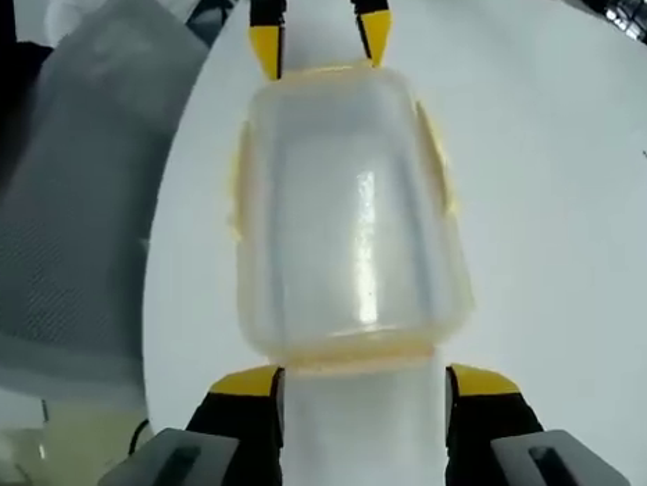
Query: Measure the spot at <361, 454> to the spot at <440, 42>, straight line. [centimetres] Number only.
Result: 43.4
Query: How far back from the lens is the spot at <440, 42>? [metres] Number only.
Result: 0.283
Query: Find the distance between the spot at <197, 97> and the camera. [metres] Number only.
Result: 0.290
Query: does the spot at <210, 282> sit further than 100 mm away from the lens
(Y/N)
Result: Y.
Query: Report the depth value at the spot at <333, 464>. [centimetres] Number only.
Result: 16.6
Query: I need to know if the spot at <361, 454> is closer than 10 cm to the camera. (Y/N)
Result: N.
